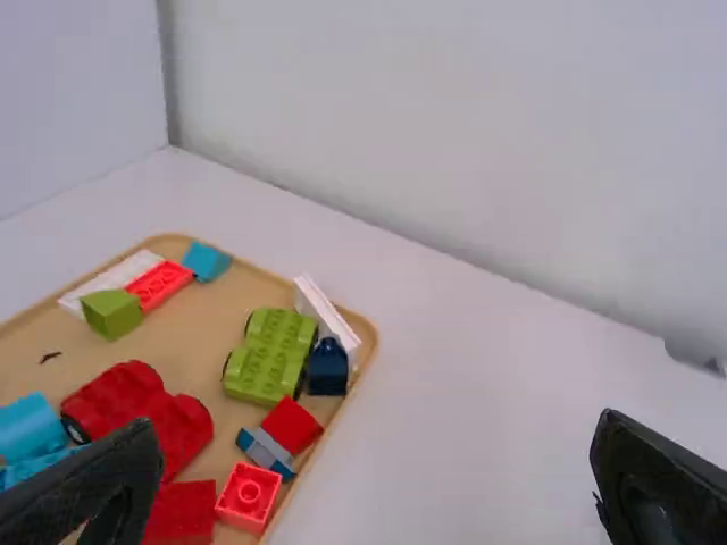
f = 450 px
**Depth estimate for the surface at (x=70, y=184), please. Report lengths in metres.**
The surface at (x=70, y=184) sits about 0.515 m away.

**checking depth order, the surface at (x=646, y=203) or the surface at (x=255, y=141) nearer the camera?**
Looks like the surface at (x=646, y=203).

**how far is it the surface at (x=70, y=184) to the surface at (x=218, y=49)
Report lengths in metres.**
Best guess: 0.246 m.

**More than 1.2 m between the camera and the surface at (x=218, y=49)? True or false?**
False.

**Which object has the greater depth, the surface at (x=13, y=368) or the surface at (x=373, y=260)?**
Looks like the surface at (x=373, y=260).

**I'd like the distance from the camera to the surface at (x=352, y=338). Report lengths in metres.**
Approximately 0.373 m.

